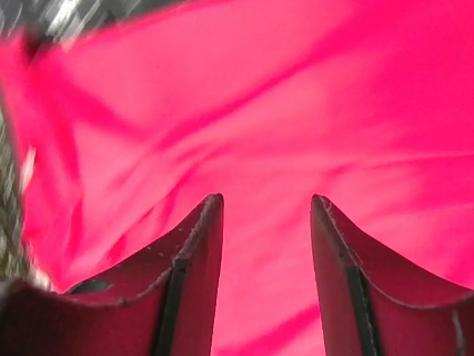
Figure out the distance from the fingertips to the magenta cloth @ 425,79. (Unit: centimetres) about 13.4 centimetres
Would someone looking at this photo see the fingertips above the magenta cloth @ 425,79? no
